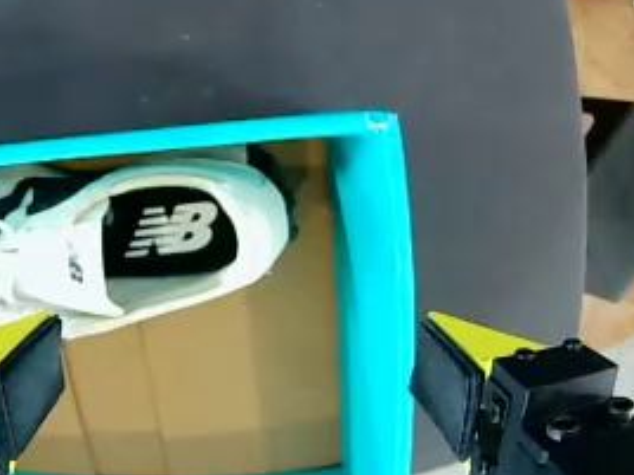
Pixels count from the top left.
Q1. What's the distance to the spot at pixel (162, 98) from the camera position in inches?
A1. roughly 12.8 inches

Q2. The spot at pixel (535, 355) closer than 6.7 inches to the lens?
A2. yep

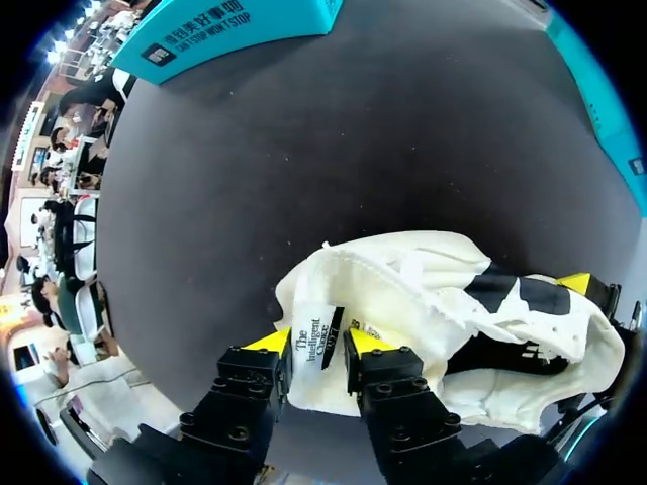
Q3. What's the distance to the labelled tongue at (317, 341) from the camera position in inches?
A3. roughly 4.3 inches

Q4. The spot at pixel (346, 202) closer than 15 inches to the lens?
A4. yep

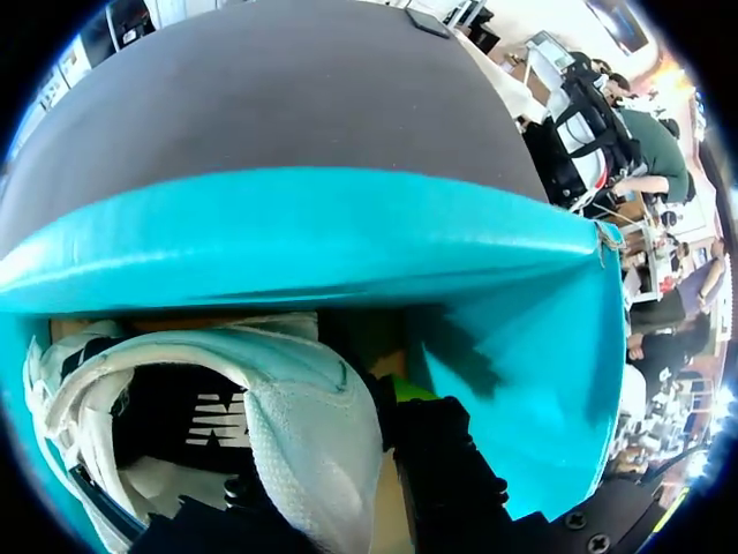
Q5. What's the distance to the spot at pixel (548, 394) from the camera position in inches?
A5. roughly 2.1 inches

Q6. The spot at pixel (513, 413) closer than 7 inches to the lens?
A6. yep

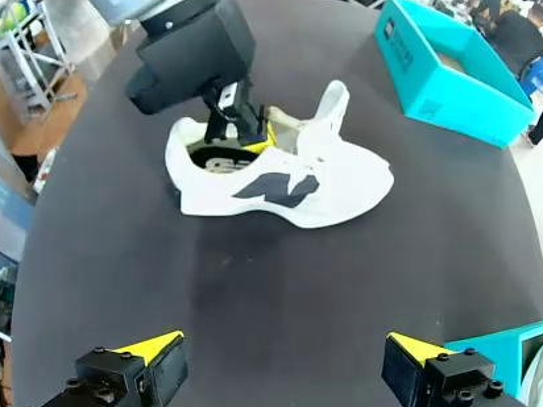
Q7. What's the distance to the shoe at (281, 183) from the camera position in inches?
A7. roughly 11.9 inches

Q8. The spot at pixel (343, 94) closer than 20 inches to the lens?
A8. yep

